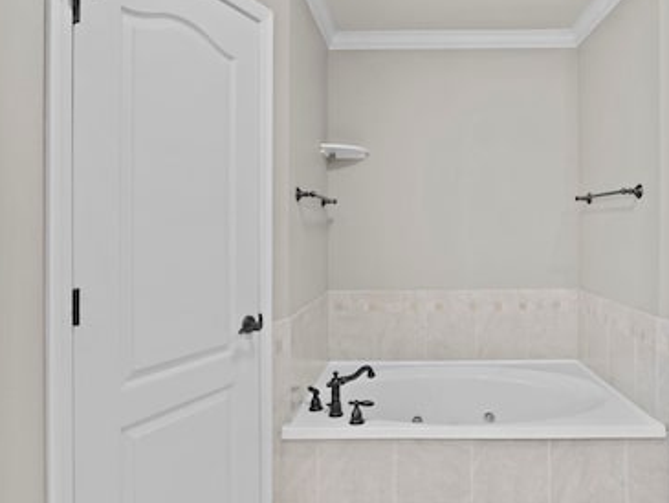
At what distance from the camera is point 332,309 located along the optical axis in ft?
12.0

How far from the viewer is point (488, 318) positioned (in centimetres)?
354

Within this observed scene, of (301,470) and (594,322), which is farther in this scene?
(594,322)

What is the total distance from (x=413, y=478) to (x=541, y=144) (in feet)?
6.87

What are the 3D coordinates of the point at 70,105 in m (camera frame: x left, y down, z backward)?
(0.63, -0.35, -1.57)

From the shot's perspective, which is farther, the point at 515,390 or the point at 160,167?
the point at 515,390

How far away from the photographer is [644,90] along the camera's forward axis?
246 centimetres

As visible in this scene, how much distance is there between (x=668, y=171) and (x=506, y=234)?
134cm

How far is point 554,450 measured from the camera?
229 centimetres

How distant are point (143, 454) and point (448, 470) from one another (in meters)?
1.14

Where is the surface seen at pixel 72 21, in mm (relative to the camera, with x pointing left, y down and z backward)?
(628, -561, -1572)

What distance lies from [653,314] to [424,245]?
4.84ft

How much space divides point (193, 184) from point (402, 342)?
196 cm

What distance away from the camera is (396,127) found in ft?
11.8

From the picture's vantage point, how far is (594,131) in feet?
10.3

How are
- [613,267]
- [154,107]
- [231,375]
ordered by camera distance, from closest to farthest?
1. [154,107]
2. [231,375]
3. [613,267]

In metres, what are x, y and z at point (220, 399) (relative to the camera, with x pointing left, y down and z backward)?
(0.37, 0.49, -2.13)

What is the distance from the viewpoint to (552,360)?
11.4 ft

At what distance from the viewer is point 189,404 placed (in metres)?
2.00

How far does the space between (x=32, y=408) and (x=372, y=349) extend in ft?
7.61

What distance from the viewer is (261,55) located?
2.31 metres

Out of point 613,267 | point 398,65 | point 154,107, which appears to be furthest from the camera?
point 398,65

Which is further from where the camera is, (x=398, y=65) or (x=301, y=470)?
(x=398, y=65)
